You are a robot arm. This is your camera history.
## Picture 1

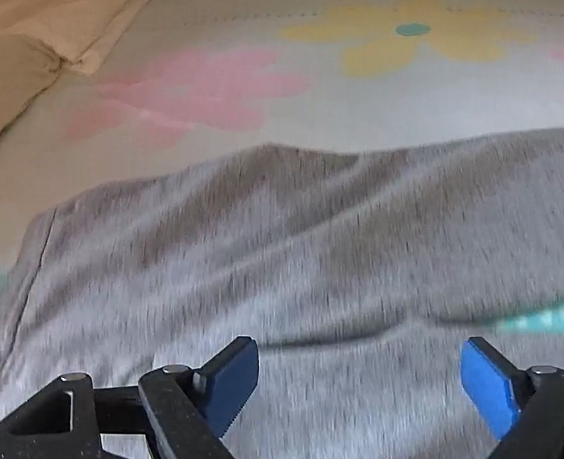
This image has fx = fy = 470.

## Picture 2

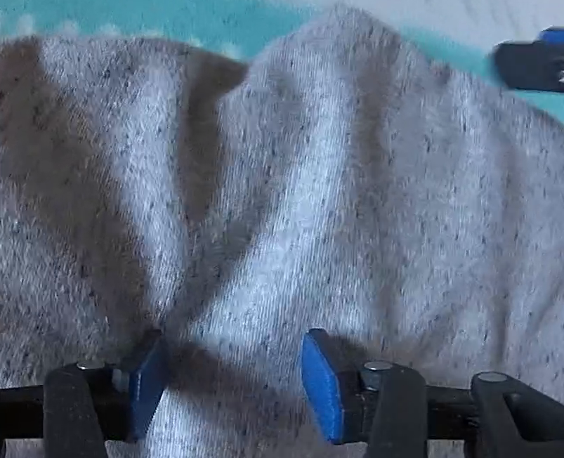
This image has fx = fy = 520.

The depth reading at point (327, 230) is 16.6 cm.
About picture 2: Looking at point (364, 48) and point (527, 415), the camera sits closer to point (527, 415).
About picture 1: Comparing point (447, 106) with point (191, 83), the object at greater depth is point (191, 83).
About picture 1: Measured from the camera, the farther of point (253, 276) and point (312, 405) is point (253, 276).
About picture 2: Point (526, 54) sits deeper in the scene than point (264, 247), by 7.6 cm.
